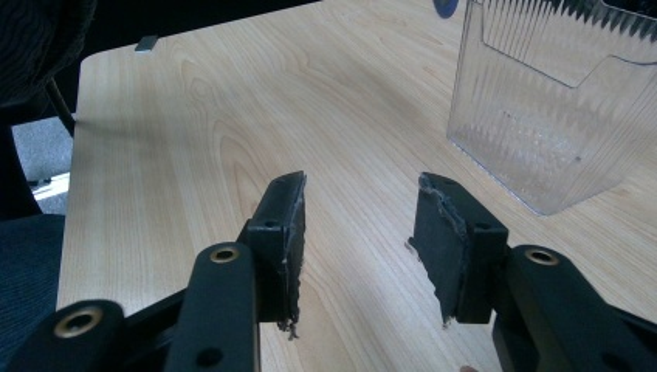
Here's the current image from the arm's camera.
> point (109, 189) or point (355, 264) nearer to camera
point (355, 264)
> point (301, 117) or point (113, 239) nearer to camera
point (113, 239)
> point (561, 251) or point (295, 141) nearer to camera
point (561, 251)
